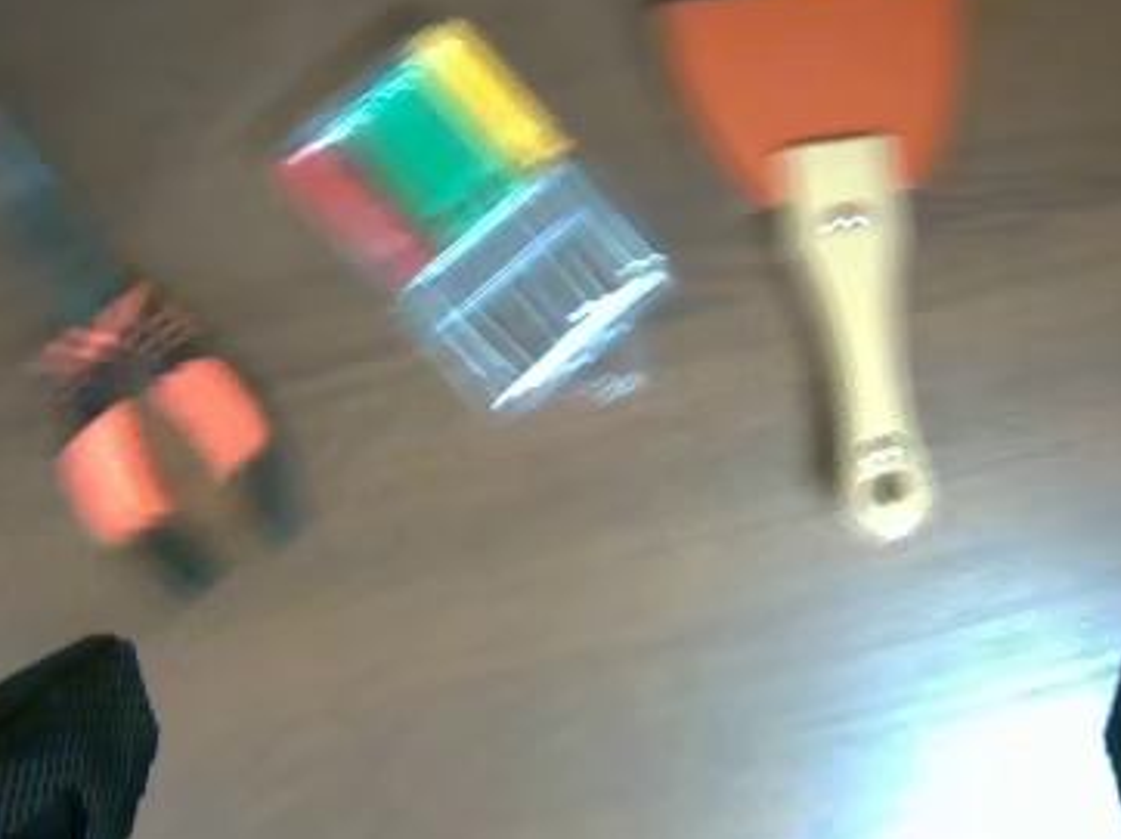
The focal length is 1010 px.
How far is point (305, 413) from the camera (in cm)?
32.3
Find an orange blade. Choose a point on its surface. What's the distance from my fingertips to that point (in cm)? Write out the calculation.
Where the fingertips would meet: at (623, 690), depth ≈ 9.5 cm
Orange blade: at (803, 60), depth ≈ 33.0 cm
Forward = object depth − fingertip depth = 33.0 − 9.5 = 23.5 cm
Right of the fingertips ≈ 5.9 cm
Down from the fingertips ≈ -12.1 cm
Total distance = √(forward² + right² + down²) = √(23.5² + 5.9² + (-12.1)²) = 27.1 cm
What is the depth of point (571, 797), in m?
0.321
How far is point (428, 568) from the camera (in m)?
0.323
